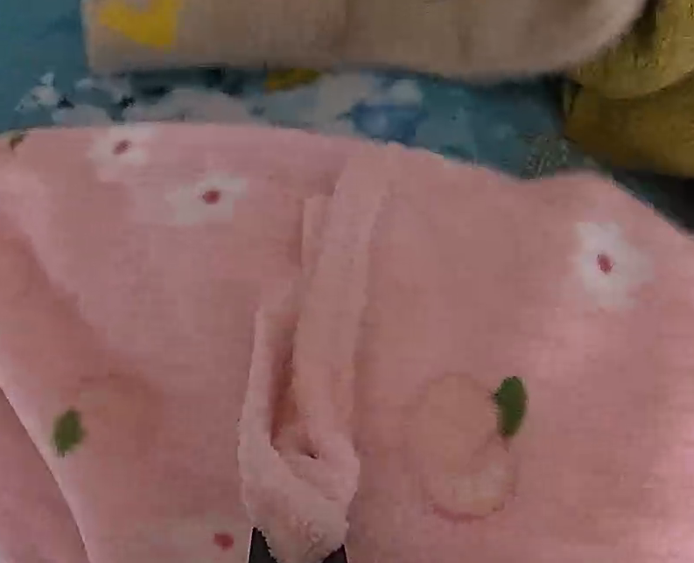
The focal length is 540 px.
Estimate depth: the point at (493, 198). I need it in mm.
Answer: It's about 210 millimetres away.
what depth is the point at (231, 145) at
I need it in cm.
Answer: About 22.9 centimetres from the camera.
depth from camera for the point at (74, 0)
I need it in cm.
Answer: Its depth is about 29.7 centimetres.
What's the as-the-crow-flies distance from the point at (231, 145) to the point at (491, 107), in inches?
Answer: Somewhere around 5.4 inches.
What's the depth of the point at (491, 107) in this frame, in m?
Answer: The camera is 0.273 metres from the point at (491, 107).
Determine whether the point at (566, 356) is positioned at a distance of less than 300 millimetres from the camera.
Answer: yes
